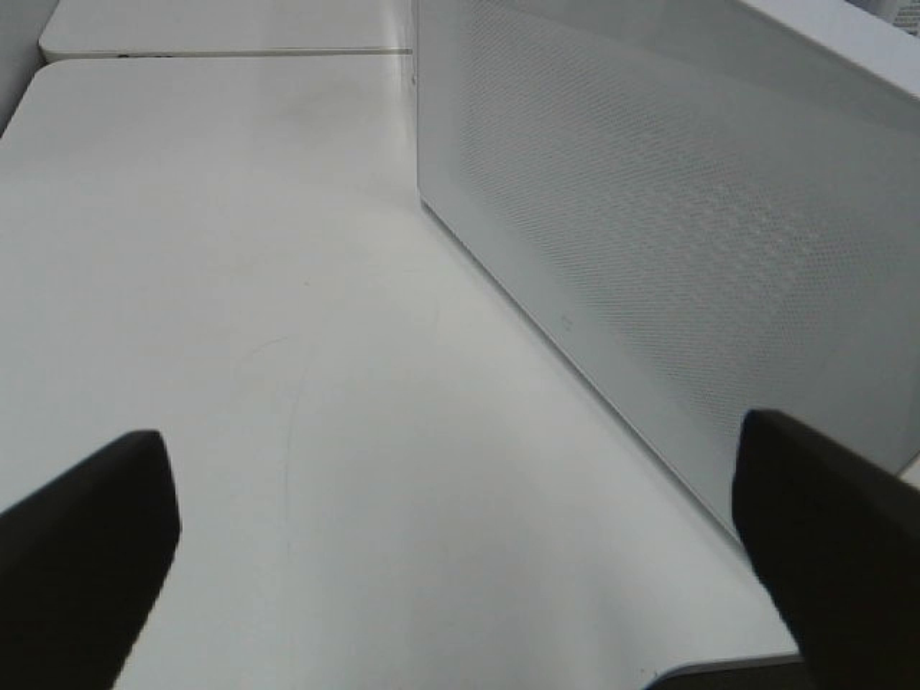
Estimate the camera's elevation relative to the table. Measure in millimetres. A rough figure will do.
366 millimetres
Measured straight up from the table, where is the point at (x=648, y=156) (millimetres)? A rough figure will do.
174 millimetres
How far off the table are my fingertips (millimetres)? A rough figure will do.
255 millimetres
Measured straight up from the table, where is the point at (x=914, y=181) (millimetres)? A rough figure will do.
229 millimetres
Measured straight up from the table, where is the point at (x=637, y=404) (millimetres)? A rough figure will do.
23 millimetres
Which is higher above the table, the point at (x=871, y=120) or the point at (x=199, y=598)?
the point at (x=871, y=120)
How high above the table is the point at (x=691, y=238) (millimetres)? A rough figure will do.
152 millimetres
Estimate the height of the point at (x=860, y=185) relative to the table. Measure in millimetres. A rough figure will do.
218 millimetres
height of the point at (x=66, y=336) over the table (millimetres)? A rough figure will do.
0 millimetres
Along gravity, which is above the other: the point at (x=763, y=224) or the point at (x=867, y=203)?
the point at (x=867, y=203)
